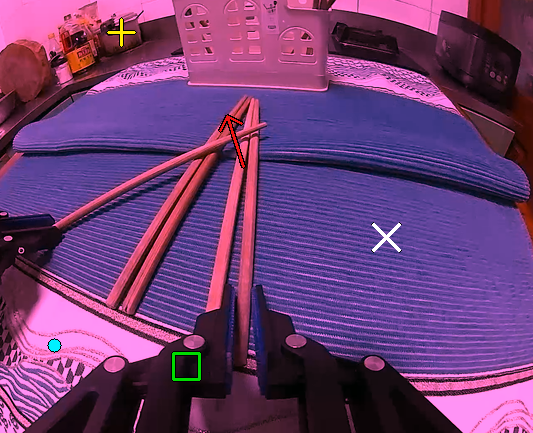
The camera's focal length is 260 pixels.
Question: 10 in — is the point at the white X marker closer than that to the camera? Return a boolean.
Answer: true

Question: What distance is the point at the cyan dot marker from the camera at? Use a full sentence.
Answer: The distance from the camera to the point at the cyan dot marker is 3.8 in.

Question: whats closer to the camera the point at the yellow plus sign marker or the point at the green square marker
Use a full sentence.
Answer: In the comparison between the point at the yellow plus sign marker and the point at the green square marker, the closer to the camera is the point at the green square marker.

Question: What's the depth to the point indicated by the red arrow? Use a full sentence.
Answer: From where the picture was taken, the point indicated by the red arrow is about 8.9 in away.

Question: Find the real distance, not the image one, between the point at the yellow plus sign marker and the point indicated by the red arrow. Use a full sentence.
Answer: The point indicated by the red arrow lies at a distance from the point at the yellow plus sign marker of about 41.3 in.

